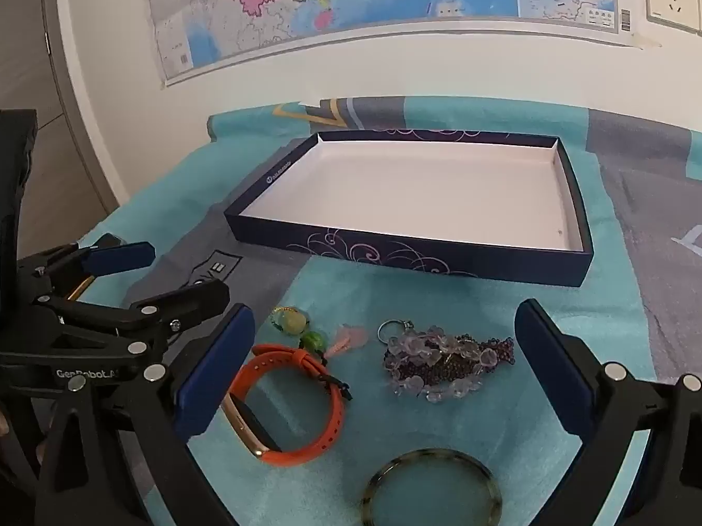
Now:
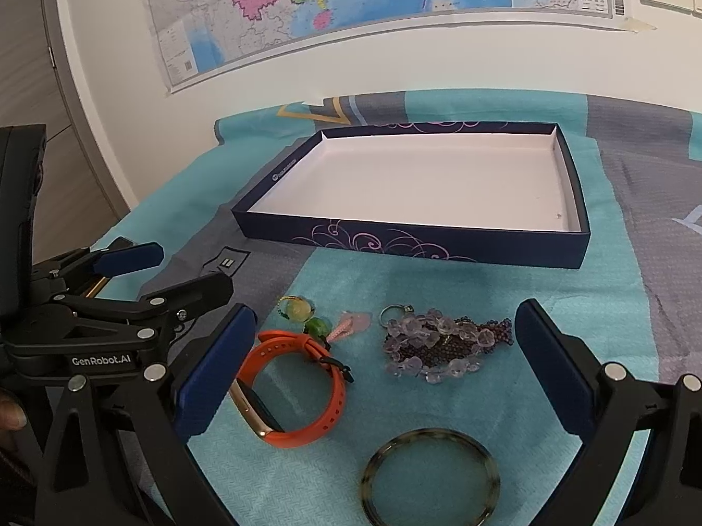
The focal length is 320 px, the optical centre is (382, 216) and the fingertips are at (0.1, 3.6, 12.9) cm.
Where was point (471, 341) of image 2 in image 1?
[473, 360]
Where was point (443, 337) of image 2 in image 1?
[444, 356]
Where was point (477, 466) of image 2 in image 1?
[479, 487]
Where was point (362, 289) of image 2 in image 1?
[360, 303]
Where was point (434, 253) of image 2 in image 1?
[434, 267]
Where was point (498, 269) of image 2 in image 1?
[500, 285]
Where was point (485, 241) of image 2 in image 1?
[486, 257]
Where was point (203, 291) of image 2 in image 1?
[199, 300]
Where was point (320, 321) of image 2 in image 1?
[316, 335]
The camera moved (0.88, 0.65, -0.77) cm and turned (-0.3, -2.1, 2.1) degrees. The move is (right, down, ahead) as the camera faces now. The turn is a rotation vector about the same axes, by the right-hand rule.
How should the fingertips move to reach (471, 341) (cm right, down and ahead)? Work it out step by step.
Match in image 1: (473, 360)
Lens distortion: too large to triangulate
Depth ≈ 15.8 cm
Right of the camera ≈ 4.8 cm
Down from the camera ≈ 6.7 cm
From the fingertips = (right, down, depth) - fingertips = (4.8, 6.7, 15.8) - (0.1, 3.6, 12.9) = (4.7, 3.1, 2.9) cm
Is that point where the fingertips would close? no
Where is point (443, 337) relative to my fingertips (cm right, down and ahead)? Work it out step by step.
Match in image 1: (444, 356)
Lens distortion: too large to triangulate
Depth ≈ 16.3 cm
Right of the camera ≈ 3.3 cm
Down from the camera ≈ 6.6 cm
From the fingertips = (right, down, depth) - fingertips = (3.3, 6.6, 16.3) - (0.1, 3.6, 12.9) = (3.2, 3.0, 3.4) cm
Is that point where the fingertips would close? no
